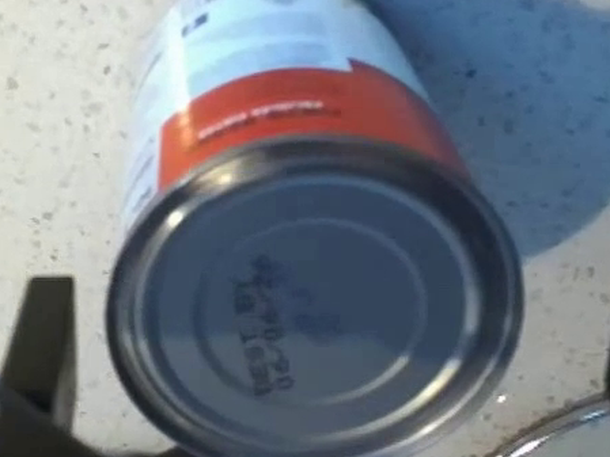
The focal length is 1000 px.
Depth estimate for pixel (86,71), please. Pixel (86,71) lies at roughly 27.2 centimetres from the camera.
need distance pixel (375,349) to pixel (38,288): The estimated distance from pixel (38,288) to pixel (375,349) is 6.4 centimetres.
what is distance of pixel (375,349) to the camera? The camera's distance to pixel (375,349) comes out to 18.1 centimetres.
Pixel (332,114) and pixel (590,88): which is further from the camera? Of pixel (332,114) and pixel (590,88), the camera is farther from pixel (590,88).
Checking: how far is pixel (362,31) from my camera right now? In this image, the depth of pixel (362,31) is roughly 22.3 centimetres.
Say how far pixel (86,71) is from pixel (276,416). The real-world distance between pixel (86,71) and pixel (276,416) is approximately 12.9 centimetres.
